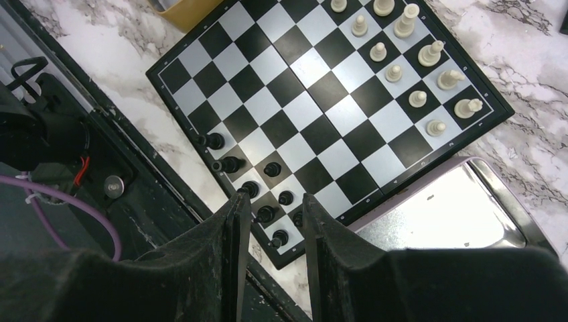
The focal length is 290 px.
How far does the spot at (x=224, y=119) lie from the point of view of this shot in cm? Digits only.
32.7
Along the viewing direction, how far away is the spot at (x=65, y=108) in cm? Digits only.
38.4
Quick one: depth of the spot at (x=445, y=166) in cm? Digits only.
26.7
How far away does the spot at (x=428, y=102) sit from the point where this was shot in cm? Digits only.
28.2
